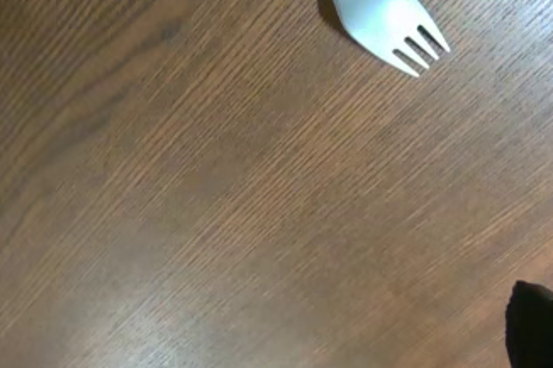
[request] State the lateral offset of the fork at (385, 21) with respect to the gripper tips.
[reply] Right: 2.5in.
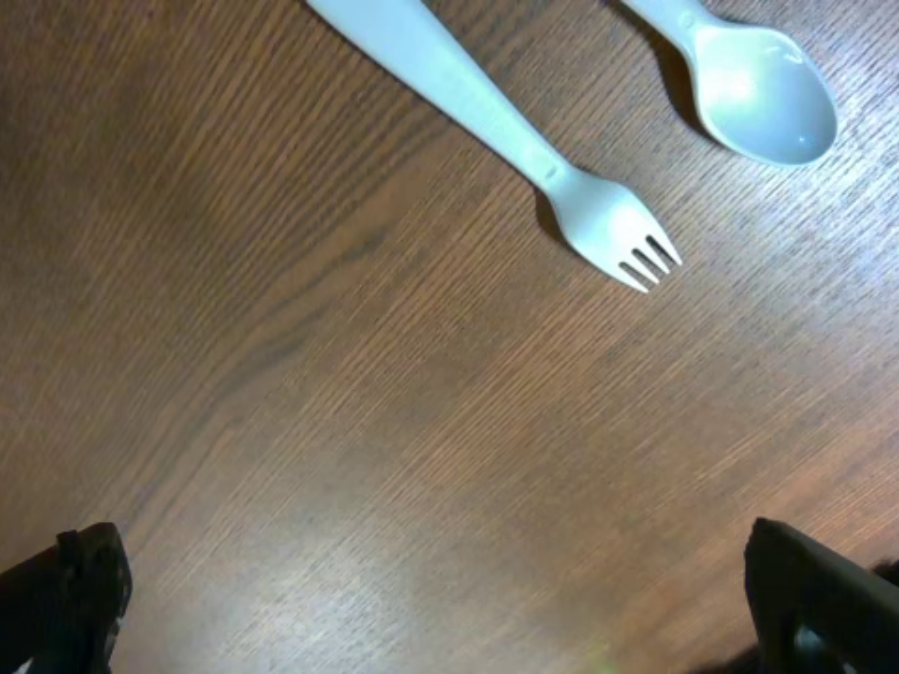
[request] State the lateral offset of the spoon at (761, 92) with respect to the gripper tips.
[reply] Right: 4.1in.
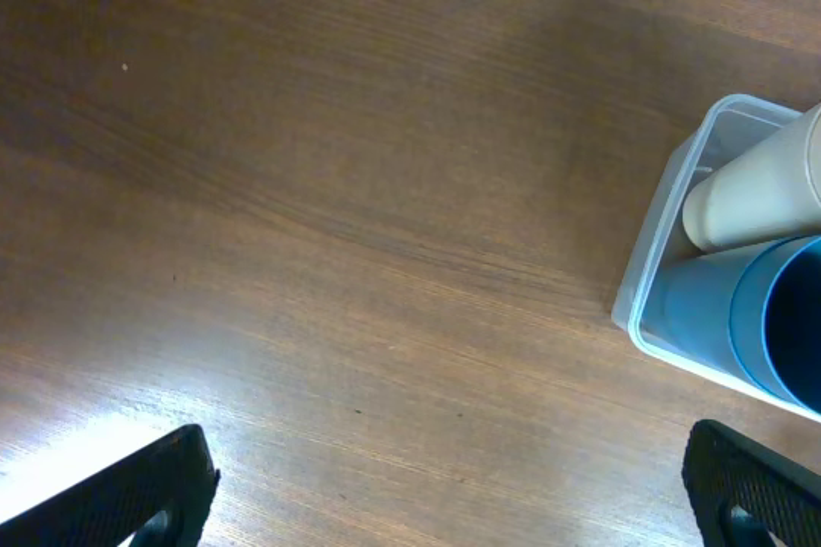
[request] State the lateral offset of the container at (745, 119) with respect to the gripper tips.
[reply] Right: 7.7in.
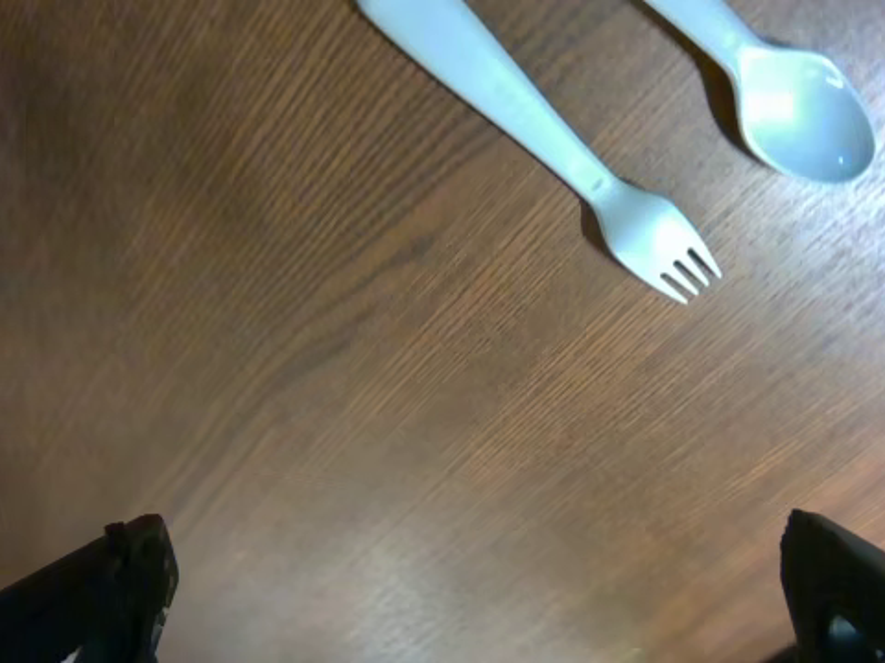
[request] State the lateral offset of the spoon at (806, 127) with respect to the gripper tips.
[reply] Right: 4.3in.
